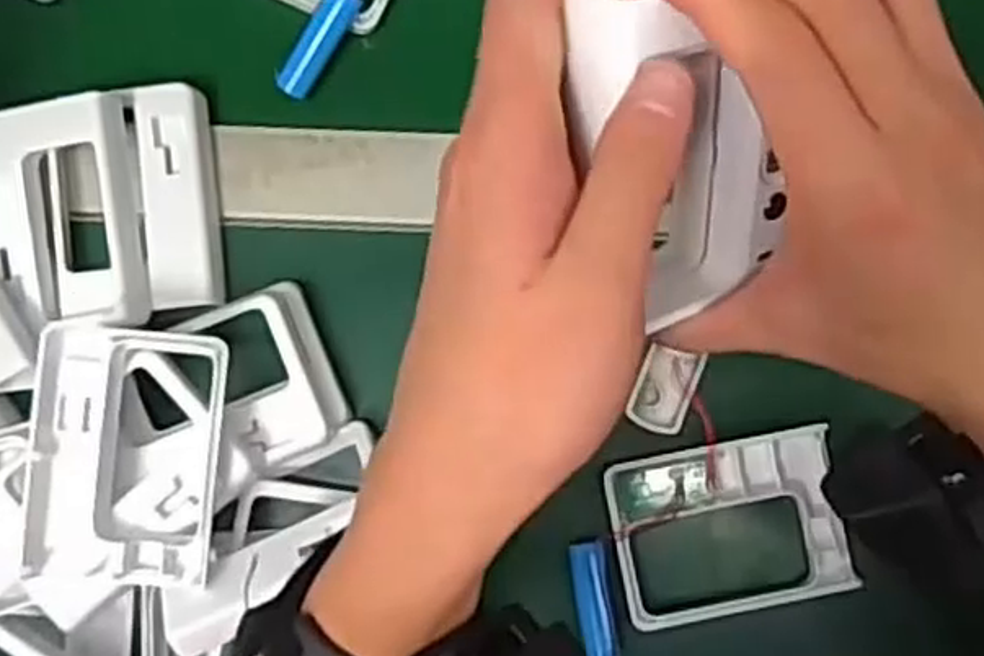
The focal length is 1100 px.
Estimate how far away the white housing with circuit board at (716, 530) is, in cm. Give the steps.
Edge pixels: (618, 569), (843, 522)
Real size ≈ 9.3 cm
Size in the image = √((843 - 618)² + (569 - 522)²) = 230 px
Distance from the camera = focal length · real size / size in the image = 1100 · 9.3 / 230 = 44.5 cm
